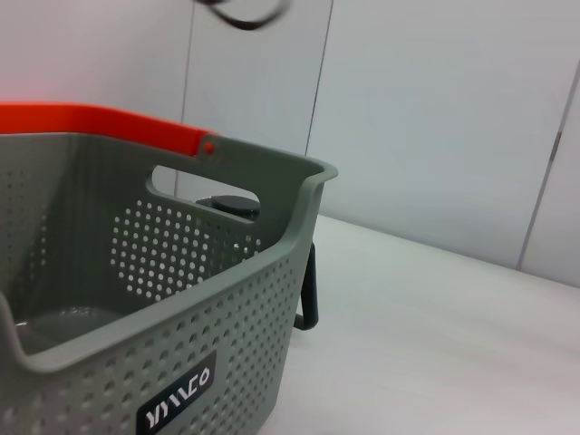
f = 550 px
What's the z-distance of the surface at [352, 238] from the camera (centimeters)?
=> 87.2 cm
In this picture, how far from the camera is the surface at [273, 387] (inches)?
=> 15.4 in
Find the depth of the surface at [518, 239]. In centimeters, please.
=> 87.1 cm
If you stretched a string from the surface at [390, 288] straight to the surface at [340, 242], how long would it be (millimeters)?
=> 161 mm
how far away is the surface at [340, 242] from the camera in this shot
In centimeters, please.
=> 84.4 cm
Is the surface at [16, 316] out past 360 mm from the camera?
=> yes
